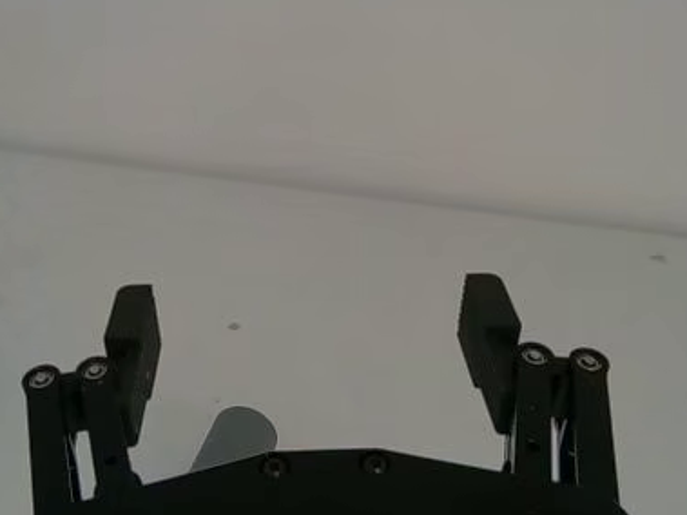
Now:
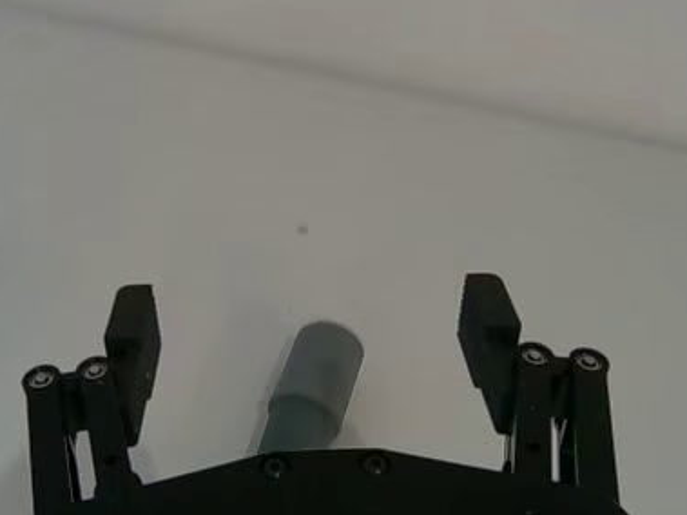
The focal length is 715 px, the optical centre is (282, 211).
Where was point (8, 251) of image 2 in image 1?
out of view
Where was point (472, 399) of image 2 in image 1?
hidden
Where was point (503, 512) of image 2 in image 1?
on the gripper
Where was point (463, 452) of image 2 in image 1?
out of view
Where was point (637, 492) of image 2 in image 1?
out of view
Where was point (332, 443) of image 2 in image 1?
out of view
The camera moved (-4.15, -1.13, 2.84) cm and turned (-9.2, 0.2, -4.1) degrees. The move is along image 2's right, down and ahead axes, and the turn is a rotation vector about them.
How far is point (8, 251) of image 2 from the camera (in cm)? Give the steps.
Match in image 1: out of view, so can't triangulate
Depth by eye ≈ 32.1 cm
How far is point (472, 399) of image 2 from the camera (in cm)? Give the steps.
Match in image 1: hidden, so can't triangulate
Depth by eye ≈ 25.2 cm
